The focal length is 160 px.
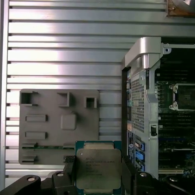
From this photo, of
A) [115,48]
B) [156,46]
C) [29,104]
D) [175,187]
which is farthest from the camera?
[115,48]

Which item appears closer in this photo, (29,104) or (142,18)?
(29,104)

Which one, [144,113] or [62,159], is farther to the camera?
[62,159]

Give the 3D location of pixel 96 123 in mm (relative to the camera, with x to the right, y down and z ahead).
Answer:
(-3, 71, 446)

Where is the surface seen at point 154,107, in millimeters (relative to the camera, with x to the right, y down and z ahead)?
(101, 18, 290)

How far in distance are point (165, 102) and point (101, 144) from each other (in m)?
0.34

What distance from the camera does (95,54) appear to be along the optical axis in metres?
0.46

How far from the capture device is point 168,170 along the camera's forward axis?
0.43 metres

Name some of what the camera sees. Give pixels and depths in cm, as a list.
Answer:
- case wall (140,105): 33.8 cm
- slatted table (61,61): 45.2 cm
- grey tray (41,134): 42.3 cm
- cpu (98,166): 15.0 cm

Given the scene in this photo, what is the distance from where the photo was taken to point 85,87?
0.45m

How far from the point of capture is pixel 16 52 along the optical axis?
0.44m

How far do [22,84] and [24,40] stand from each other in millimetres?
125

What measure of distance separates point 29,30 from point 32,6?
0.07 m

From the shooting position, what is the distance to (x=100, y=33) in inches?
18.25

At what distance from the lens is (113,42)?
465 millimetres

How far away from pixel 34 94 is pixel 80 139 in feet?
0.58

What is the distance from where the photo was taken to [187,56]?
1.246 ft

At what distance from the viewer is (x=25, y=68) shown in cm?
44.4
